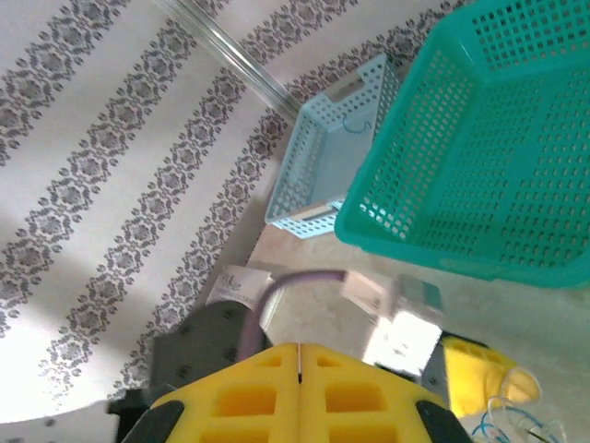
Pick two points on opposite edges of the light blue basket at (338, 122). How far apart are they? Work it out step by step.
True span ≈ 32.0 cm
Edges: (288, 230), (366, 63)
Span in pixels = sqrt((366 - 288)^2 + (230 - 63)^2) = 184 px
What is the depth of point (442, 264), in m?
0.300
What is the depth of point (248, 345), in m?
0.186
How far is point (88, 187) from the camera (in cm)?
64.0
